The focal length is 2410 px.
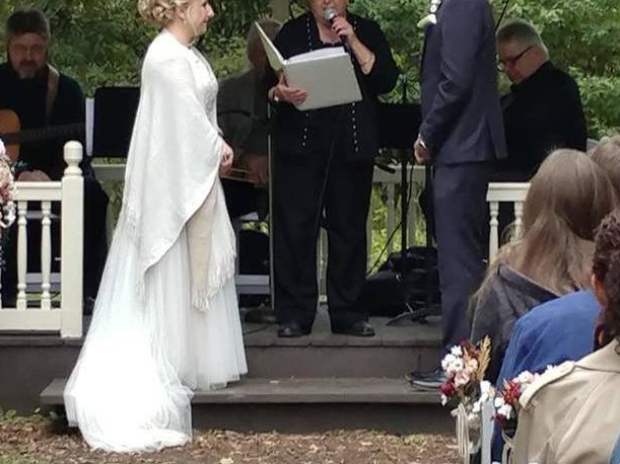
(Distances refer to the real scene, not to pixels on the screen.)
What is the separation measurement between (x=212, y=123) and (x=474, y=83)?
4.33 feet

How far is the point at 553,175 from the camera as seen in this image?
624cm

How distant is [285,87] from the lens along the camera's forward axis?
39.0 ft

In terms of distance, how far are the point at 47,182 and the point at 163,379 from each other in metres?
1.51

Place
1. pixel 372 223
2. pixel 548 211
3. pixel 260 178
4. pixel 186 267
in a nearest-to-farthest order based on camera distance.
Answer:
pixel 548 211 < pixel 186 267 < pixel 260 178 < pixel 372 223

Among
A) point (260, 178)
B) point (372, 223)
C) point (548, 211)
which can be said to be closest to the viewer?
point (548, 211)

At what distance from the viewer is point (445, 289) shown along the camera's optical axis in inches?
452

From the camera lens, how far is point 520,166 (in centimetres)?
1311

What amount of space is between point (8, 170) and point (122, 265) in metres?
1.00

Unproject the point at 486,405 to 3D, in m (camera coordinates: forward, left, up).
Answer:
(6.11, -0.45, -0.44)

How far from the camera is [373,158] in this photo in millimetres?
12343

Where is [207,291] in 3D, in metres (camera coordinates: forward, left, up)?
(11.60, 0.49, -0.29)

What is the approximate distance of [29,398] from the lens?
40.2 ft

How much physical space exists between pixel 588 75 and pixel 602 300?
1918 centimetres

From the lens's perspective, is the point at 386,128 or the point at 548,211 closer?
the point at 548,211

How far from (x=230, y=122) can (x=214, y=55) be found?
25.0 ft

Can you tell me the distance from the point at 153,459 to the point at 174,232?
46.2 inches

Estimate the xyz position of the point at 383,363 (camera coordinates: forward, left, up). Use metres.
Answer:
(12.31, -0.37, -0.67)

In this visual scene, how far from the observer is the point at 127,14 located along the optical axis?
22.5 m

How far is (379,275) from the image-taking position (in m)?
14.2

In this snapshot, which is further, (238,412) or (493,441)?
(238,412)

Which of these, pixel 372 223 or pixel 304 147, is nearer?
pixel 304 147

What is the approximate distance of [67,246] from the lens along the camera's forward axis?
12120 millimetres
